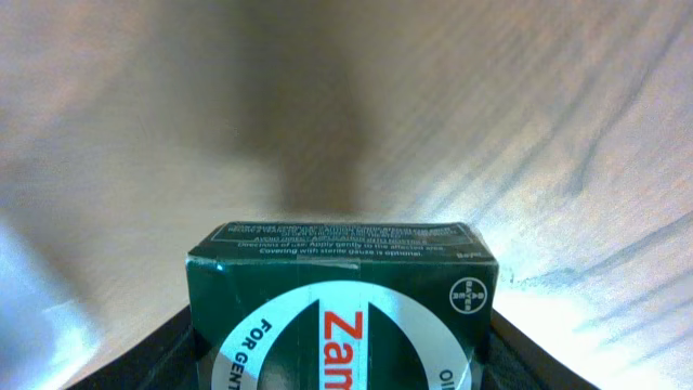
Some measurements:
Operator: Tell me how far into the scene pixel 638,55 sits, measured from the camera. No need to be exact. Don't use digits.
Robot: six inches
Operator: please estimate depth for pixel 240,312
No need to be exact. Don't use digits.
Robot: three inches
Operator: From this vantage point, how far off is pixel 603,260? No need to be exact. Don't use digits.
Robot: six inches
